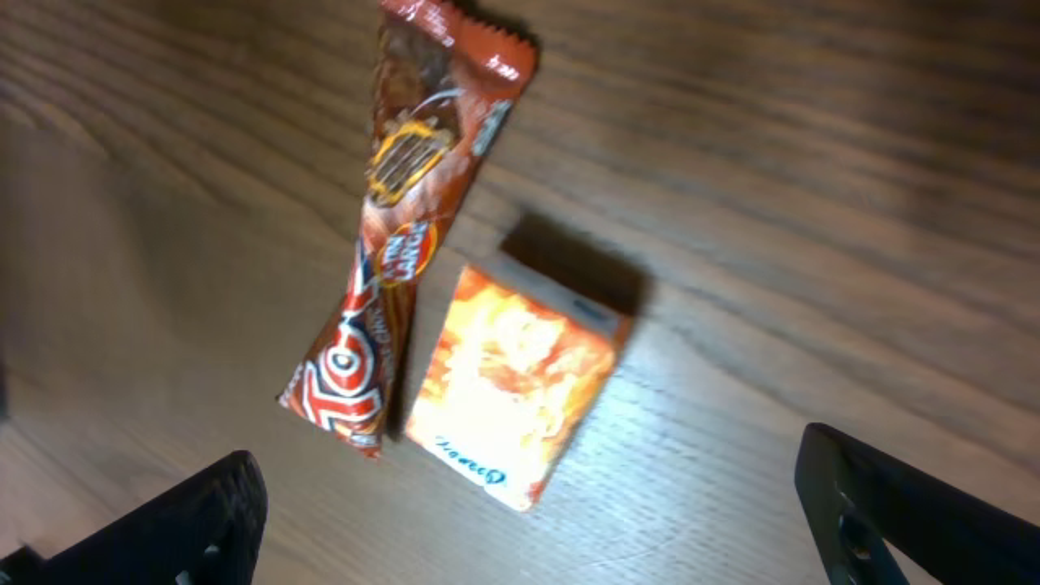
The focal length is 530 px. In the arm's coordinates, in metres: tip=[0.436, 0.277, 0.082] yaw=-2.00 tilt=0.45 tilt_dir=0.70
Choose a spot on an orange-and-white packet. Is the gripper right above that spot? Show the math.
Orange-and-white packet: pixel (528, 346)
Going straight down, the gripper lands at: (604, 365)
Error right in the image ≈ -0.022 m
Error up in the image ≈ 0.003 m
Image right, in the arm's axes = (cos(yaw), sin(yaw)) = (cos(-2.00), sin(-2.00)) = (-0.416, -0.909)
Image up, in the arm's axes = (-sin(yaw), cos(yaw)) = (0.909, -0.416)
Move = error right × image right + error up × image up = -0.022 × (-0.416, -0.909) + 0.003 × (0.909, -0.416) = (0.012, 0.019) m
Goal = tip + move = (0.436, 0.277) + (0.012, 0.019) = (0.448, 0.296) m
Length of the move = √(0.012² + 0.019²) = 0.022 m
Lined up (within 0.02 m)? 0.022 ≥ 0.02, so no
